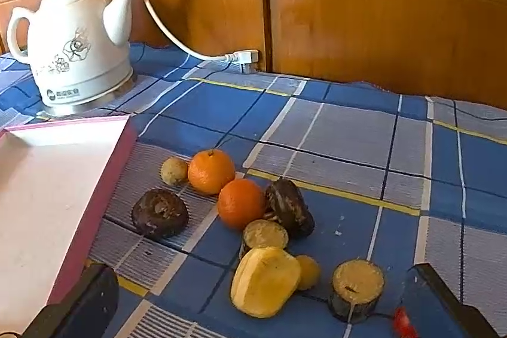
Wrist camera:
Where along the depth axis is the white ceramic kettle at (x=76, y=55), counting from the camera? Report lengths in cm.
42.1 cm.
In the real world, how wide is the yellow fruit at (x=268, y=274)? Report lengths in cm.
3.9 cm.
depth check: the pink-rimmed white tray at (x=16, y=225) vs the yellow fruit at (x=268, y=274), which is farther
The pink-rimmed white tray.
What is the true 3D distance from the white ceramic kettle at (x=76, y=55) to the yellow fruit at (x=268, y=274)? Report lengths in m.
0.376 m.
